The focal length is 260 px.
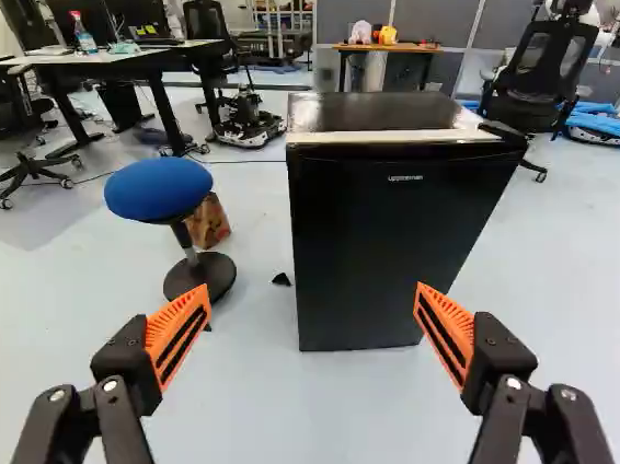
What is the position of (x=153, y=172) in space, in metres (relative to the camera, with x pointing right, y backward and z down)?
(-0.499, -0.836, -0.191)

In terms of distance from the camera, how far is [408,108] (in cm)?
66.2

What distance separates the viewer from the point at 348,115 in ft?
2.045

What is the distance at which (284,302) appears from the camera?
3.748ft

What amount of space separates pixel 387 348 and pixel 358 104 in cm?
84.2

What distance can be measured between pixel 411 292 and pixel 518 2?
133.08 inches

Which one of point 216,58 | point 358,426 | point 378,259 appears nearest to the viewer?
point 378,259

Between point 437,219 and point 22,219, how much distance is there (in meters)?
2.358

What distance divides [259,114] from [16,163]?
2.002 meters

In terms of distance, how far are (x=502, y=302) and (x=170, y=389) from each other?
4.450ft

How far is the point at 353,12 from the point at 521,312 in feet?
10.529

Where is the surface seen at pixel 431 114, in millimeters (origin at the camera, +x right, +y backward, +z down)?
(291, -629, -283)

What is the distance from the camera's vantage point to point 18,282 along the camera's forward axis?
48.42 inches

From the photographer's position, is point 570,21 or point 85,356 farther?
point 570,21

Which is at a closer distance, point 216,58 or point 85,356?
point 85,356

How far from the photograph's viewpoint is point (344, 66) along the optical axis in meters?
2.849

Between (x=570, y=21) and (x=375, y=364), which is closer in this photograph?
(x=375, y=364)

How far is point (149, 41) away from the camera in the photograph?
5.851ft

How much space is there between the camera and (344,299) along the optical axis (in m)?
0.777

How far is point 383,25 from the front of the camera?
2803 mm

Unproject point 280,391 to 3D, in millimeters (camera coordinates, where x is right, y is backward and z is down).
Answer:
(-97, -876, 535)

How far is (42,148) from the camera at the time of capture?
2490 mm

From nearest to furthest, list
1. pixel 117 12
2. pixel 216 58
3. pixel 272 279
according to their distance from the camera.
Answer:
1. pixel 272 279
2. pixel 117 12
3. pixel 216 58
